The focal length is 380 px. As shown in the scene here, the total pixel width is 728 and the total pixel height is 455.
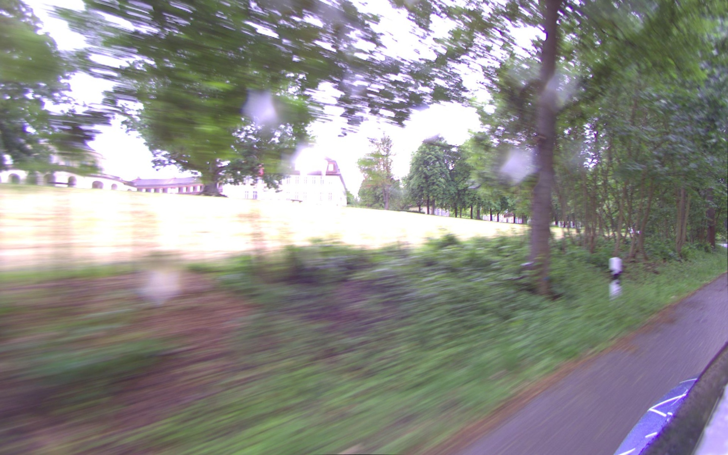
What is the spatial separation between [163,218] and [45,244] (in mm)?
7759

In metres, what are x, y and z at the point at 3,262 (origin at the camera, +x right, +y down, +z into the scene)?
(-5.98, 0.64, 6.33)

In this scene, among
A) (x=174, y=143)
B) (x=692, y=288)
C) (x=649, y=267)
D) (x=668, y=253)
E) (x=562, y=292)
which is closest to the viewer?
(x=174, y=143)

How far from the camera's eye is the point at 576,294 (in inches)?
316

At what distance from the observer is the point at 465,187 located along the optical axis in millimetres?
72942

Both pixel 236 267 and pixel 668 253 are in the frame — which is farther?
pixel 668 253

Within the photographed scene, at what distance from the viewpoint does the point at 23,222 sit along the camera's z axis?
1221 centimetres

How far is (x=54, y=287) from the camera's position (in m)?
4.48

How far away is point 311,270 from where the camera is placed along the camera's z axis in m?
6.06

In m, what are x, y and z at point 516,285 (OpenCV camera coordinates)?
(3.14, 1.20, 7.52)

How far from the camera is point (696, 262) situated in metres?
17.7

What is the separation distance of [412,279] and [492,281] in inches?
67.4

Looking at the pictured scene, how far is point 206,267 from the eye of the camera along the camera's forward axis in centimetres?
641

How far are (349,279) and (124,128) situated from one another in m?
4.58

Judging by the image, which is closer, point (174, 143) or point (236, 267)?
point (236, 267)

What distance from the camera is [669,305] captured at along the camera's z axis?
7590mm

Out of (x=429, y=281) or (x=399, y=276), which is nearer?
(x=399, y=276)

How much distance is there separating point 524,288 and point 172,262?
686 cm

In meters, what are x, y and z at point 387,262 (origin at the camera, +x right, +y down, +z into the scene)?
(0.55, 0.73, 7.40)

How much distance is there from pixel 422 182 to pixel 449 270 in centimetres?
6652

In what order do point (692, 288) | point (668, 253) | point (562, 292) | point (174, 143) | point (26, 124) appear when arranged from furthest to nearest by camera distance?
point (668, 253)
point (692, 288)
point (562, 292)
point (174, 143)
point (26, 124)

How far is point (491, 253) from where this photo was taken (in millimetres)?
9730

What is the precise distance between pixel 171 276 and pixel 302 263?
198 cm
